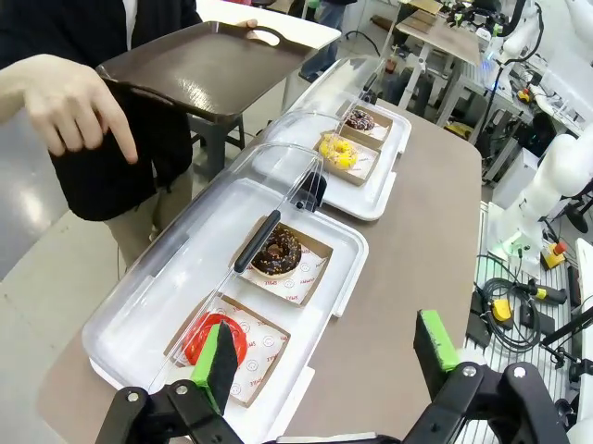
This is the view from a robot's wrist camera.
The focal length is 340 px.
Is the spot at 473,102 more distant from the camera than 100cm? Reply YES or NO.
YES
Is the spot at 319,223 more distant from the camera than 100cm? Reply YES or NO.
NO
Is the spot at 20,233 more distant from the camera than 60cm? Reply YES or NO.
YES
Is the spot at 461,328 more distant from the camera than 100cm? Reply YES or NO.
NO
